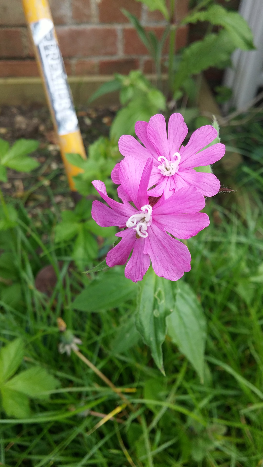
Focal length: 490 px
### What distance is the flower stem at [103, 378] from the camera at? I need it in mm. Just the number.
262

